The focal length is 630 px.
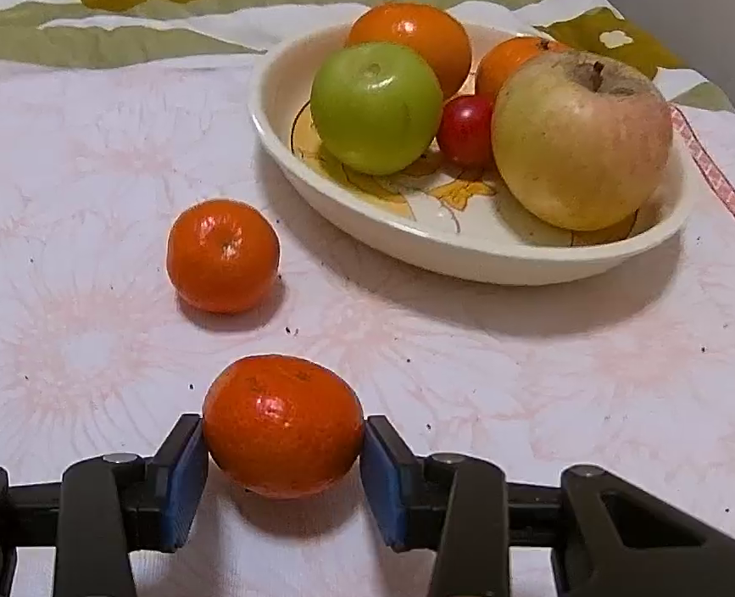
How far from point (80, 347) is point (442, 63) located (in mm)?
195

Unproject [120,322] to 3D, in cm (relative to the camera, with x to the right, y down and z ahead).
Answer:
(-8.2, 0.8, 20.0)

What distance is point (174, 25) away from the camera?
745 mm

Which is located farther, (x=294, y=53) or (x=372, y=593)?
(x=294, y=53)

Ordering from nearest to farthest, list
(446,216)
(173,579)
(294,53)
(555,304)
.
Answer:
1. (173,579)
2. (555,304)
3. (446,216)
4. (294,53)

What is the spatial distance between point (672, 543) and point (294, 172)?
0.17m

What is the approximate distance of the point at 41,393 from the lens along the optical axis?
6.94 inches

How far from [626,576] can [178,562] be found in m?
0.12

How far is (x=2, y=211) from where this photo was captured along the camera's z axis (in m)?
0.23

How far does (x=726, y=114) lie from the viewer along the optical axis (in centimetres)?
65.4

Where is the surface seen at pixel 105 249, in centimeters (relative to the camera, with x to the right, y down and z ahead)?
(-9.8, -1.8, 22.2)

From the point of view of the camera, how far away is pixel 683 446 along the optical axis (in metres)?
0.19

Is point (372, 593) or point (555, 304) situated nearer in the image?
point (372, 593)

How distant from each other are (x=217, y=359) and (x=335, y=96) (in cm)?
11.1

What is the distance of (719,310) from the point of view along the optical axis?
23.9cm

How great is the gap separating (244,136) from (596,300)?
171 mm

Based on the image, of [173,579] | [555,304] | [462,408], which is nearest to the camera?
[173,579]

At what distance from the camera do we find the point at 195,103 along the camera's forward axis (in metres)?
0.30

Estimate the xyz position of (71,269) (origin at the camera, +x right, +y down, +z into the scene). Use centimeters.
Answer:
(-10.8, -1.1, 21.4)

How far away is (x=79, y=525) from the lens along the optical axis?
0.07m

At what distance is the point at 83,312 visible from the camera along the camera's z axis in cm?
20.1

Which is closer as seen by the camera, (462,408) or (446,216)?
(462,408)

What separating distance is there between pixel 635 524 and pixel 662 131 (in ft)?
0.57
